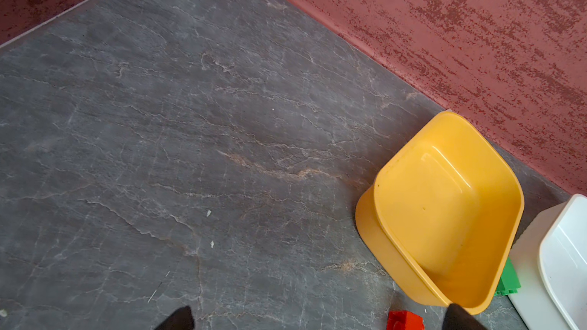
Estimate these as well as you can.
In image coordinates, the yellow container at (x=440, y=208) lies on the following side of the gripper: right.
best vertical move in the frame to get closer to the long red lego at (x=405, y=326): down
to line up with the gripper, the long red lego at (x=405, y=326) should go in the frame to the left.
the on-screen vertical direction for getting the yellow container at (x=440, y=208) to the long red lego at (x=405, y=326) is down
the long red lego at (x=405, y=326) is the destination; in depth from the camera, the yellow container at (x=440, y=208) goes closer
